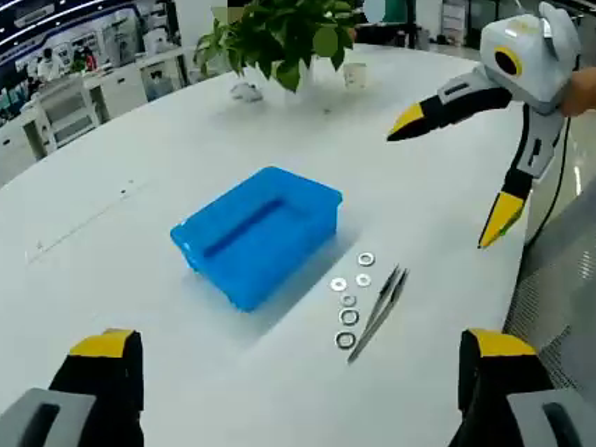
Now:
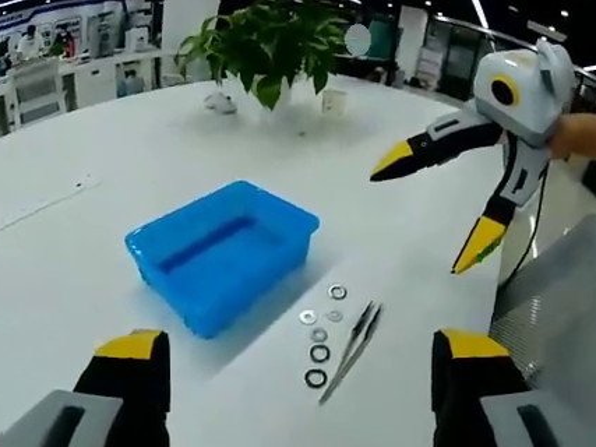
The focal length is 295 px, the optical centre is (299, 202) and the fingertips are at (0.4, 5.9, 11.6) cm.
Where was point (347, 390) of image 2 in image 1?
[375, 350]
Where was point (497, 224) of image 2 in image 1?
[516, 198]
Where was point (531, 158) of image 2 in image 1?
[543, 126]
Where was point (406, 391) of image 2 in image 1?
[432, 351]
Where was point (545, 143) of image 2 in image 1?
[555, 109]
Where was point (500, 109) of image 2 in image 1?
[506, 77]
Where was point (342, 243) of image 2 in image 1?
[369, 212]
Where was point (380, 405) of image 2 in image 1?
[405, 364]
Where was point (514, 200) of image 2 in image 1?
[530, 172]
